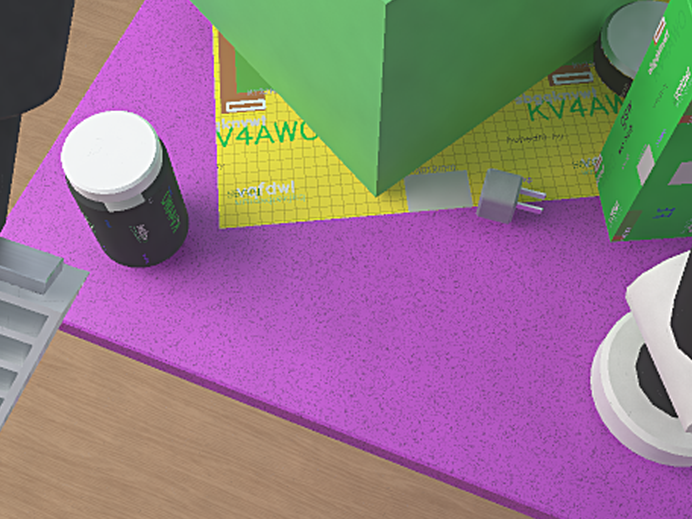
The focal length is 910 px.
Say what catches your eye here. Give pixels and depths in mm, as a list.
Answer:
- plug [504, 196]: 657 mm
- jar [126, 188]: 572 mm

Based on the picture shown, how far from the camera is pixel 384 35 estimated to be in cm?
52.2

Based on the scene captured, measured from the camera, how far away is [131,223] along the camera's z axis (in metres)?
0.604

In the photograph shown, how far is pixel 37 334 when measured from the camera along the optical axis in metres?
0.304

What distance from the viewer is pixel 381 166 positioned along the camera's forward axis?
658mm

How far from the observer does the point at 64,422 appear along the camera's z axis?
1592 mm

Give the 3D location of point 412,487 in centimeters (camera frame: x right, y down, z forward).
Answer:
(11.0, 38.0, 154.4)

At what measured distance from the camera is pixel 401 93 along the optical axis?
1.941 feet

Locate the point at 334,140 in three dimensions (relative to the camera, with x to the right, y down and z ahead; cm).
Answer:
(-0.9, -9.1, 69.4)

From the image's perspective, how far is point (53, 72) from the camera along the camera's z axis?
0.261 meters

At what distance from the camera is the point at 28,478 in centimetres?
155.1
